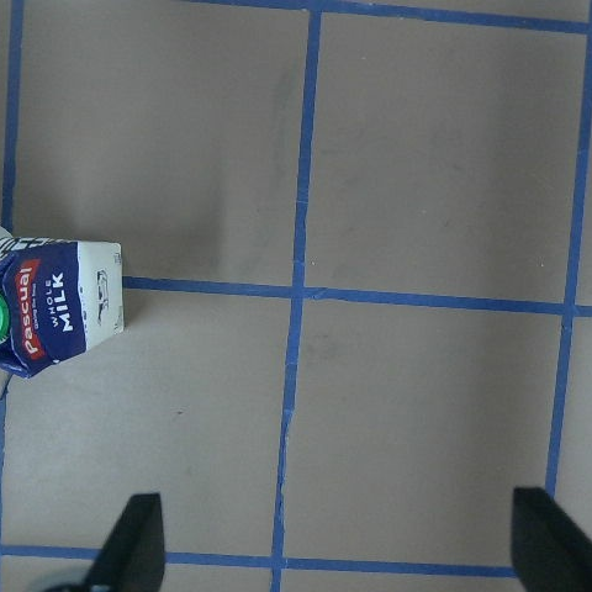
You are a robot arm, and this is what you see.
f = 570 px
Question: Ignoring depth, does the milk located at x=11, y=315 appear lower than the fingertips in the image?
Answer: No.

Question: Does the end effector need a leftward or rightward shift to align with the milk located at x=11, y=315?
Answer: Left.

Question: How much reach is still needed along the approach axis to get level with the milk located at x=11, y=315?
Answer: 171 mm.

